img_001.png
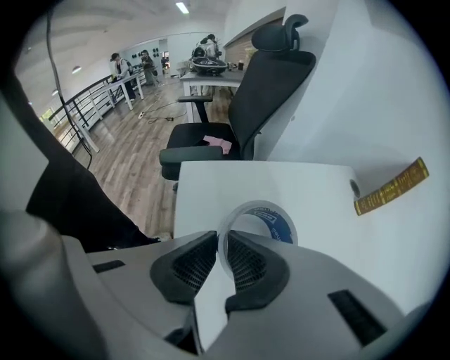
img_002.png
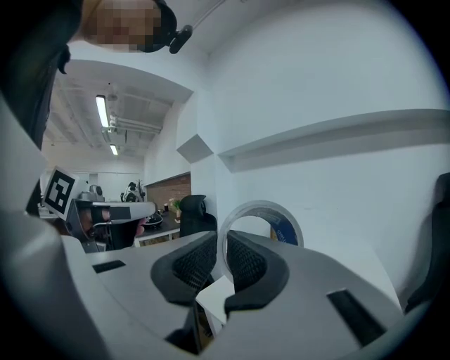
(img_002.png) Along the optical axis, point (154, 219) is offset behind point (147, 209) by 38.2 inches.
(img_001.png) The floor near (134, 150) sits 45.5 inches from the camera.
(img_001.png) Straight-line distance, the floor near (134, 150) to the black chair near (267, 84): 63.1 inches.
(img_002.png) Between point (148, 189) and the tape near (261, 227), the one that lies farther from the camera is point (148, 189).
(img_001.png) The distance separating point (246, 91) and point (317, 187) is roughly 22.5 inches.
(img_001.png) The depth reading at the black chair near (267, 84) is 12.9 inches.
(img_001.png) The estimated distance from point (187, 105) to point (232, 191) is 41.8 inches.
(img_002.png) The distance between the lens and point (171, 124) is 72.1 inches.
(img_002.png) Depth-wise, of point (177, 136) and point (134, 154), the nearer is point (177, 136).
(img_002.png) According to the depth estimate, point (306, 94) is 15.0 inches from the camera.
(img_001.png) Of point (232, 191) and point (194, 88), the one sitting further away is point (194, 88).
